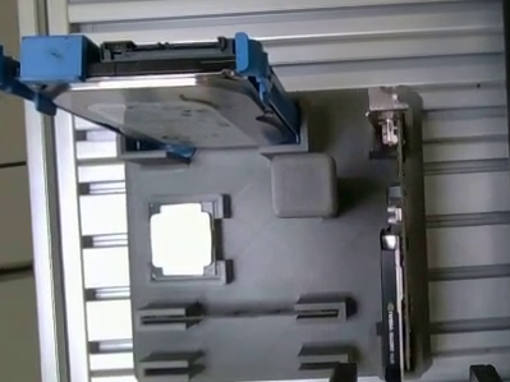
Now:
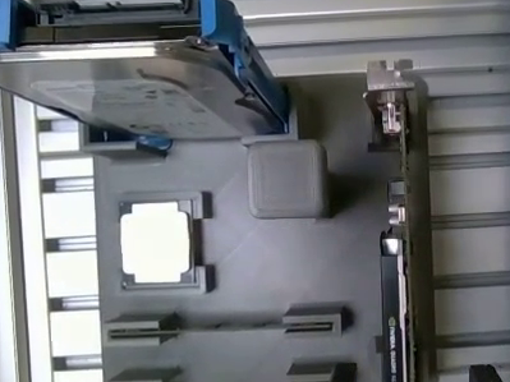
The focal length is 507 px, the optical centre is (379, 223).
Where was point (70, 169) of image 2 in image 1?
[104, 174]
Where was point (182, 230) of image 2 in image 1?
[205, 228]
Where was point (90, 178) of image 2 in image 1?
[122, 182]
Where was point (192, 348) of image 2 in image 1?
[213, 333]
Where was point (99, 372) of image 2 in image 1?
[129, 355]
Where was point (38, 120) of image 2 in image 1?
[76, 130]
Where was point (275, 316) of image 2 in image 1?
[287, 304]
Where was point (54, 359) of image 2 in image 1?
[89, 343]
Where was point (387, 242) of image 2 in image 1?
[386, 238]
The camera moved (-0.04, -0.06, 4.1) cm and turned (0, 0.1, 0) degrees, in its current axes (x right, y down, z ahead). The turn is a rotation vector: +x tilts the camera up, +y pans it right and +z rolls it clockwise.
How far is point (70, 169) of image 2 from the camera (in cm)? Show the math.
Match in image 1: (104, 174)
Lens distortion: small
With the camera's turn undone = (104, 174) rotated by (0, -0.1, 0) degrees = (103, 174)
Shift in x = 103 - 70 = 33 px
Pixels from centre = 103 - 379 = -276 px
Depth = (focal length × move right - pixels from centre × move ahead) / shift = (507 × (-0.04) - (-276) × 4.1) / 33 = (-20.28 - (-1131.6)) / 33 = 1111.32 / 33 = 33.7 cm
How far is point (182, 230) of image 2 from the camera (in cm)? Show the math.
Match in image 1: (205, 228)
Lens distortion: small
With the camera's turn undone = (205, 228) rotated by (0, -0.1, 0) degrees = (204, 228)
Shift in x = 204 - 182 = 22 px
Pixels from centre = 204 - 379 = -175 px
Depth = (focal length × move right - pixels from centre × move ahead) / shift = (507 × (-0.04) - (-175) × 4.1) / 22 = (-20.28 - (-717.5)) / 22 = 697.22 / 22 = 31.7 cm
